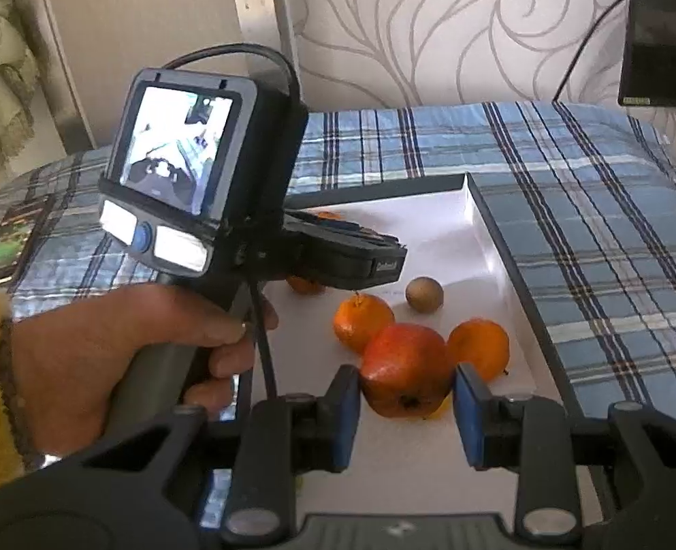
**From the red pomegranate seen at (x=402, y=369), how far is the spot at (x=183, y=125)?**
13.6 cm

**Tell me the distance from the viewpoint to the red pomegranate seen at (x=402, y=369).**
13.6 cm

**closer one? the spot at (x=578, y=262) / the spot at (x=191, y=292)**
The spot at (x=191, y=292)

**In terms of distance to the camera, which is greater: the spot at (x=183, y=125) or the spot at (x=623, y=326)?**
The spot at (x=623, y=326)

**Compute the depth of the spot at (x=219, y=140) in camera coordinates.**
18.8 cm

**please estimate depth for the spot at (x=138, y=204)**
20.9 cm

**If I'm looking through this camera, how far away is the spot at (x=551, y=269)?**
37.3 cm

